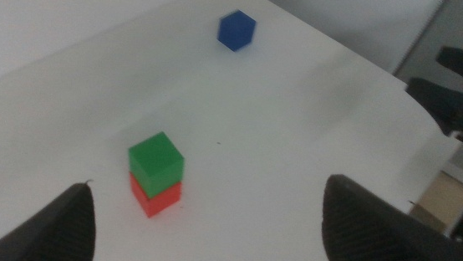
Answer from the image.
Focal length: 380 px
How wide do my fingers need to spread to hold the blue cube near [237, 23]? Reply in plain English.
The breadth of the blue cube near [237, 23] is about 7.2cm.
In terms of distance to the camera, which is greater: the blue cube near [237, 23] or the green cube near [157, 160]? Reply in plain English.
Of the blue cube near [237, 23] and the green cube near [157, 160], the camera is farther from the blue cube.
